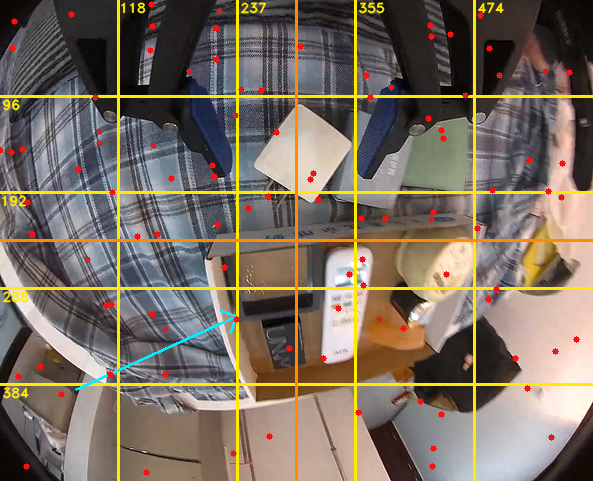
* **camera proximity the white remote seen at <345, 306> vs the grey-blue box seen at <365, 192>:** The grey-blue box
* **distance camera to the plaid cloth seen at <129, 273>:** 15.9 centimeters
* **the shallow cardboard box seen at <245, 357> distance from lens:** 19.8 centimeters
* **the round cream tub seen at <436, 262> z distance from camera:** 15.5 centimeters
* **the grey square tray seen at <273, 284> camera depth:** 18.1 centimeters
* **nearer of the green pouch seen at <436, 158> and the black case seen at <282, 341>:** The green pouch
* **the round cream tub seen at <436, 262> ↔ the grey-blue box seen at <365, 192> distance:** 8.1 centimeters
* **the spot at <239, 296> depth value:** 16.5 centimeters
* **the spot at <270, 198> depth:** 15.9 centimeters
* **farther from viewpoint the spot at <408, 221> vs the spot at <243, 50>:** The spot at <408, 221>
